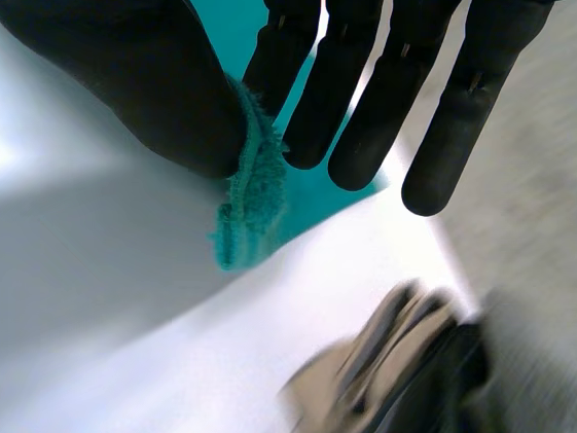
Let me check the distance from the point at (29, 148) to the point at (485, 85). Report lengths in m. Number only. 0.192
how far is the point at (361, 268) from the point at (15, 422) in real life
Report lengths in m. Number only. 0.287
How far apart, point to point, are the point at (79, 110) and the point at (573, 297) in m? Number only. 0.629
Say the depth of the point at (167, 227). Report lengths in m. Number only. 0.229
